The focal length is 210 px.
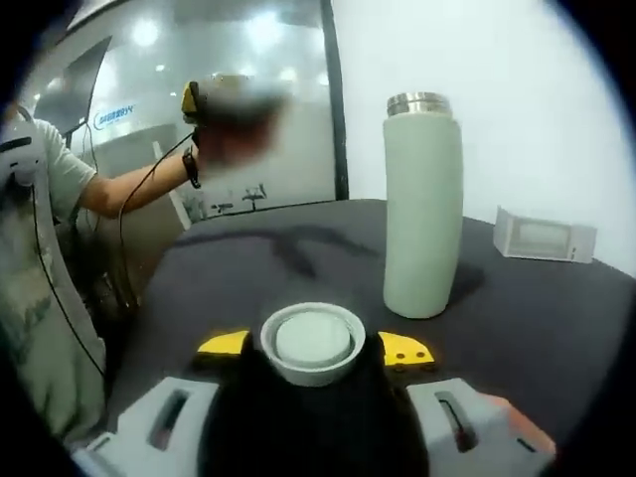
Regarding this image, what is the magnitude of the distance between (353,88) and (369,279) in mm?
917

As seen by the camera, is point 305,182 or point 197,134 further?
point 305,182

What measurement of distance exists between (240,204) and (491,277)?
0.879 m

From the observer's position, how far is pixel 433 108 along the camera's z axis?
0.099 m

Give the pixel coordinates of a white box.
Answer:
[545, 235]

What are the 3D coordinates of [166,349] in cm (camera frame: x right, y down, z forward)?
(-11.0, 8.2, 10.8)

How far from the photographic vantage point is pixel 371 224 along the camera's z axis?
0.422 m

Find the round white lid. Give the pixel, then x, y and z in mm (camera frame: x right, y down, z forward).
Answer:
(312, 342), at (-2, 59, 107)

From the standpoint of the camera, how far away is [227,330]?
0.451ft

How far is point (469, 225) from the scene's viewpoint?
390 mm

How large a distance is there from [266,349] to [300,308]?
44 millimetres

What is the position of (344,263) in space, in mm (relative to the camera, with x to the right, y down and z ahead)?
(34, 32, 248)

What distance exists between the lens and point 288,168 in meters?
0.894

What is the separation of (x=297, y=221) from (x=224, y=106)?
0.989ft

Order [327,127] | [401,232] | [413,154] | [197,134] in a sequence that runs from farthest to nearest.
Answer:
[327,127] > [197,134] > [401,232] > [413,154]

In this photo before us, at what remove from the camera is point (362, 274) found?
8.53 inches

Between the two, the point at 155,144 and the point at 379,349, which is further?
the point at 155,144

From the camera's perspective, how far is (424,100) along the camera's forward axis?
100 millimetres

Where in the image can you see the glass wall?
(117, 112)

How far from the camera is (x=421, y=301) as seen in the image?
0.134 m

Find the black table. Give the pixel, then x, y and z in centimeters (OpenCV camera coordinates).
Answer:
(229, 273), at (-10.4, 4.3, 23.3)
